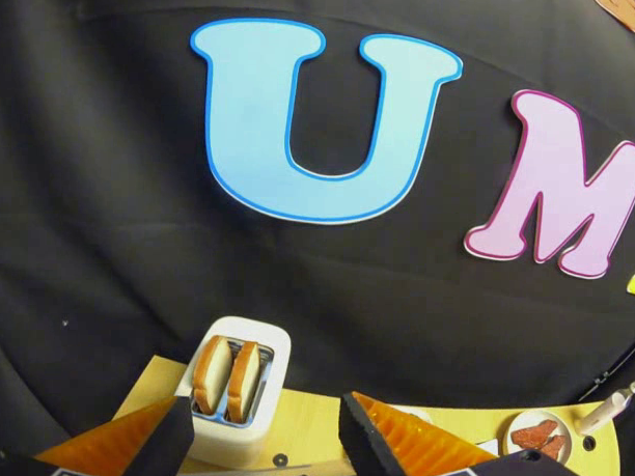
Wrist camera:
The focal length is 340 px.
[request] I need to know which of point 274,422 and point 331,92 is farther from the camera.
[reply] Looks like point 274,422.
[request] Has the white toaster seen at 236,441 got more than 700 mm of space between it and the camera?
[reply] No
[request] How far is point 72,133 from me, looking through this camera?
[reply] It's 375 mm away.
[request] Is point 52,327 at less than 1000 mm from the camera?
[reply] Yes
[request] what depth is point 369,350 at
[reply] 579 mm, roughly.
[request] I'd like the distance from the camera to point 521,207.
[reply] Its depth is about 439 mm.
